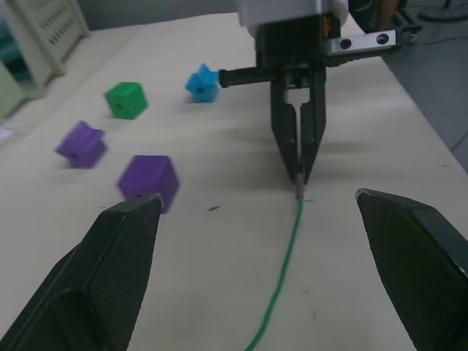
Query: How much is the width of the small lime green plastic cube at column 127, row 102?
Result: 0.038 meters
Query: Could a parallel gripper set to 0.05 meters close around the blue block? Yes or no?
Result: yes
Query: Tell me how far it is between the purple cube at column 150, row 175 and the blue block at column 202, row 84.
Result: 0.141 meters
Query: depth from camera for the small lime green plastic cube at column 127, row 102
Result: 0.290 meters
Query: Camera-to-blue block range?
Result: 0.292 meters
